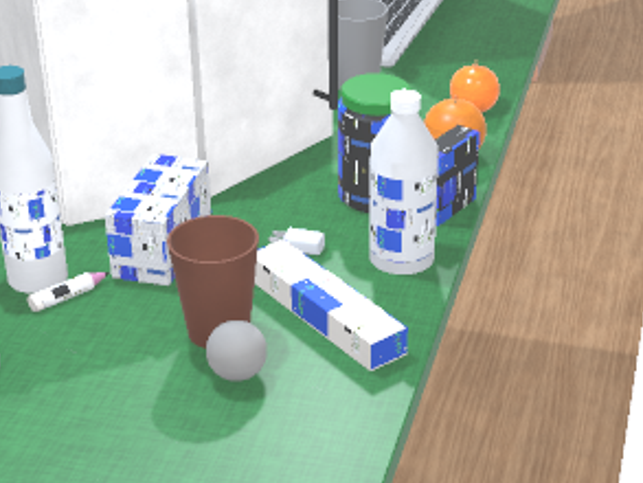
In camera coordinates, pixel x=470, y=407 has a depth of 2.29 m.
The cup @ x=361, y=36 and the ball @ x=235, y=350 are 0.62 m apart.
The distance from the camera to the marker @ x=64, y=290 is 1.47 m.
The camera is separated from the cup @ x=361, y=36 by 1.81 m.
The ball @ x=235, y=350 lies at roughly 1.32 m from the camera.
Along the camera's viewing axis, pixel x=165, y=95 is 1.57 m out.
